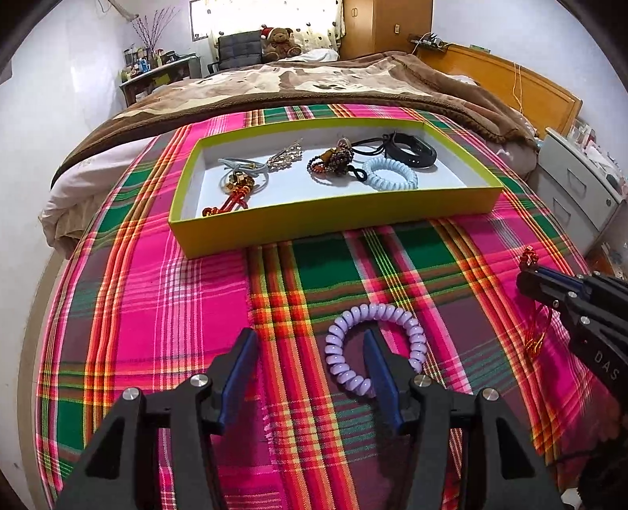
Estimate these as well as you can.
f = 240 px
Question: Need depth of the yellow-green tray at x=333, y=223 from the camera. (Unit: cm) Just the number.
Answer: 16.2

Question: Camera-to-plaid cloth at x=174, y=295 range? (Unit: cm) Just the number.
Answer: 13.6

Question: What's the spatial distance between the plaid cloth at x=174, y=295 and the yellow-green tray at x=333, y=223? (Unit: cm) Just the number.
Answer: 11.4

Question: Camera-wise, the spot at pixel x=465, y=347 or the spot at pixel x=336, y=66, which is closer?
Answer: spot at pixel x=465, y=347

